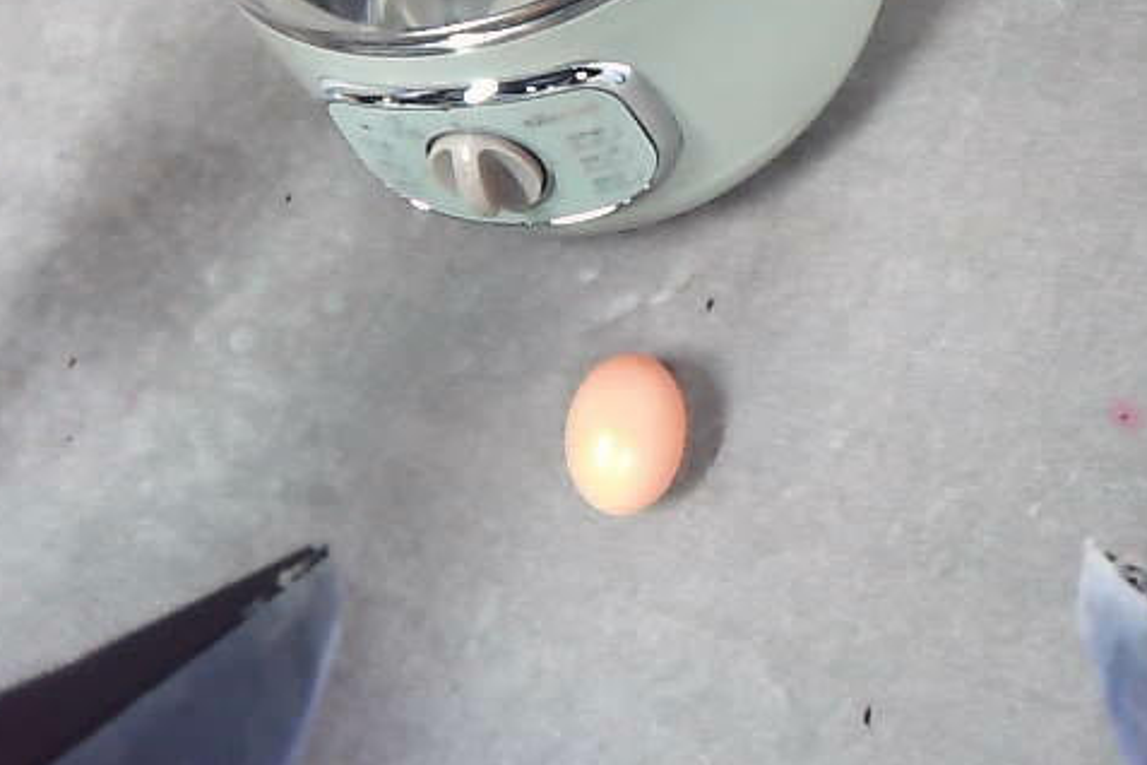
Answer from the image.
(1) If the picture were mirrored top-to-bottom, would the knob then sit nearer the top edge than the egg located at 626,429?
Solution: No.
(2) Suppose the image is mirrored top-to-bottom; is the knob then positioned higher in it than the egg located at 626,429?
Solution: No.
